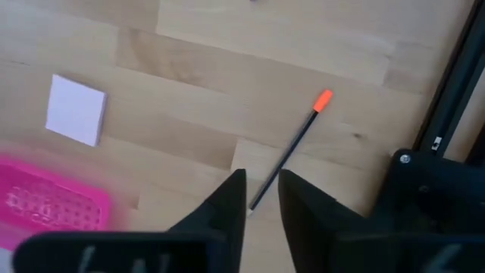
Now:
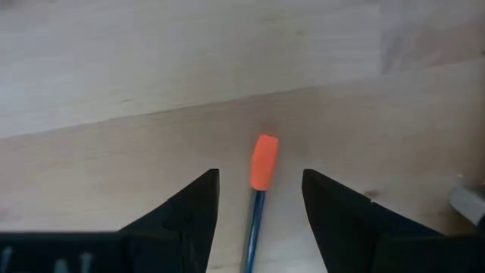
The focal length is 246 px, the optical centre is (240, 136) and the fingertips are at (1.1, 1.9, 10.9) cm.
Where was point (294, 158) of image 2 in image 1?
[336, 103]
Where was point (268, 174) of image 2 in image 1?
[324, 105]
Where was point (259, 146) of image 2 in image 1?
[324, 92]
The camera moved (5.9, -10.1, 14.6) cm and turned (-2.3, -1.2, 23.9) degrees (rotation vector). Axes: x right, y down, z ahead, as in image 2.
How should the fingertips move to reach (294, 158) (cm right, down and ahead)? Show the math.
Match in image 1: (336, 103)
Lens distortion: small
With the camera's turn undone = (336, 103) rotated by (2.3, 1.2, -23.9) degrees = (319, 55)
Shift in y = 55 - 158 = -103 px
Pixels from centre = 55 - 136 = -81 px
Depth = (focal length × move down - pixels from centre × move ahead) / shift = (246 × (-10.1) - (-81) × 14.6) / (-103) = (-2484.6 - (-1182.6)) / (-103) = -1302 / (-103) = 12.6 cm
Right of the camera = (x - centre x) × depth / focal length = (294 - 240) × 12.6 / 246 = 2.8 cm
Down from the camera = (y - centre y) × depth / focal length = (158 - 136) × 12.6 / 246 = 1.1 cm
Offset = (right, down, depth) - fingertips = (2.8, 1.1, 12.6) - (1.1, 1.9, 10.9) = (1.7, -0.8, 1.7) cm
Between the fingers? no
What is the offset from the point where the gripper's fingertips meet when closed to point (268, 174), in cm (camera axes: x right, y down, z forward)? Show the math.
Match in image 1: (324, 105)
Lens distortion: small
With the camera's turn undone = (324, 105) rotated by (2.3, 1.2, -23.9) degrees = (308, 62)
Shift in y = 62 - 174 = -112 px
Pixels from centre = 62 - 136 = -74 px
Depth = (focal length × move down - pixels from centre × move ahead) / shift = (246 × (-10.1) - (-74) × 14.6) / (-112) = (-2484.6 - (-1080.4)) / (-112) = -1404.2 / (-112) = 12.5 cm
Right of the camera = (x - centre x) × depth / focal length = (268 - 240) × 12.5 / 246 = 1.4 cm
Down from the camera = (y - centre y) × depth / focal length = (174 - 136) × 12.5 / 246 = 1.9 cm
Offset = (right, down, depth) - fingertips = (1.4, 1.9, 12.5) - (1.1, 1.9, 10.9) = (0.3, 0.0, 1.6) cm
Between the fingers? maybe
